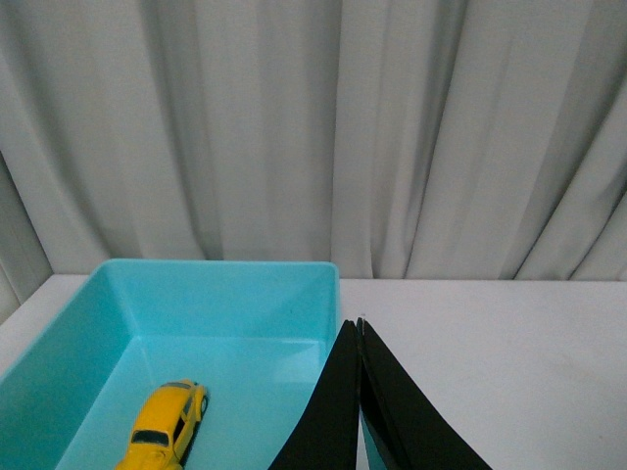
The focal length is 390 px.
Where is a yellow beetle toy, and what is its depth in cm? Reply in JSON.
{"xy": [165, 423], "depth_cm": 30.3}
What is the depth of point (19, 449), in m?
0.278
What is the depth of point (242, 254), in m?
0.515
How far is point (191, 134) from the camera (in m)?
0.443
